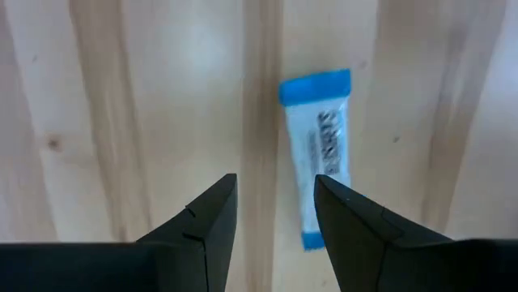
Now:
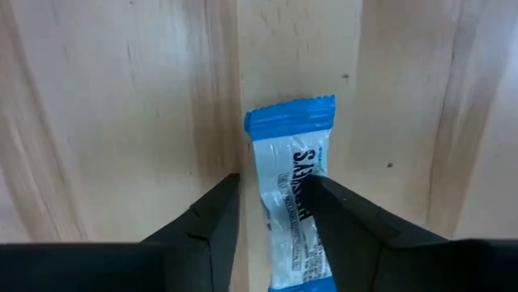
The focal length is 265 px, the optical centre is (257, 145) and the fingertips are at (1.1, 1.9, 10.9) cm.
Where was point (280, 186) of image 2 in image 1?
[308, 142]
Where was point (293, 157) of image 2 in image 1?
[318, 119]
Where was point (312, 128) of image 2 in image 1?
[333, 95]
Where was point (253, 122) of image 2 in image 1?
[286, 92]
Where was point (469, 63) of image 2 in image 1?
[461, 63]
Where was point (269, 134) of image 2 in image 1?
[298, 101]
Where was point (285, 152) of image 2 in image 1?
[311, 116]
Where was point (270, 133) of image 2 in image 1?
[299, 100]
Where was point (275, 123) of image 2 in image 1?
[303, 92]
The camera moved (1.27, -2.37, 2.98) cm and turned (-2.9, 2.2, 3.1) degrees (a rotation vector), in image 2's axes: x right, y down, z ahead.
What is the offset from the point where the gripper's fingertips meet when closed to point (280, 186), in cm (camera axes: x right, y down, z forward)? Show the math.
Match in image 1: (308, 142)
Lens distortion: small
With the camera's turn undone = (308, 142) rotated by (2.9, -2.2, -3.1) degrees = (297, 126)
Parallax in y = 126 - 186 = -60 px
Pixels from centre = 126 - 145 = -19 px
Depth = (focal length * move down - pixels from centre * move ahead) / parallax = (265 * (-2.37) - (-19) * 2.98) / (-60) = (-628.05 - (-56.62)) / (-60) = -571.43 / (-60) = 9.5 cm
Right of the camera = (x - centre x) * depth / focal length = (280 - 257) * 9.5 / 265 = 0.8 cm
Down from the camera = (y - centre y) * depth / focal length = (186 - 145) * 9.5 / 265 = 1.5 cm
From the fingertips = (right, down, depth) - fingertips = (0.8, 1.5, 9.5) - (1.1, 1.9, 10.9) = (-0.3, -0.4, -1.4) cm
Between the fingers? yes
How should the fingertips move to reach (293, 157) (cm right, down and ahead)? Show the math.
Match in image 1: (318, 119)
Lens distortion: small
With the camera's turn undone = (318, 119) rotated by (2.9, -2.2, -3.1) degrees = (306, 103)
Parallax in y = 103 - 157 = -54 px
Pixels from centre = 103 - 145 = -42 px
Depth = (focal length * move down - pixels from centre * move ahead) / parallax = (265 * (-2.37) - (-42) * 2.98) / (-54) = (-628.05 - (-125.16)) / (-54) = -502.89 / (-54) = 9.3 cm
Right of the camera = (x - centre x) * depth / focal length = (293 - 257) * 9.3 / 265 = 1.3 cm
Down from the camera = (y - centre y) * depth / focal length = (157 - 145) * 9.3 / 265 = 0.4 cm
From the fingertips = (right, down, depth) - fingertips = (1.3, 0.4, 9.3) - (1.1, 1.9, 10.9) = (0.2, -1.5, -1.6) cm
Between the fingers? no
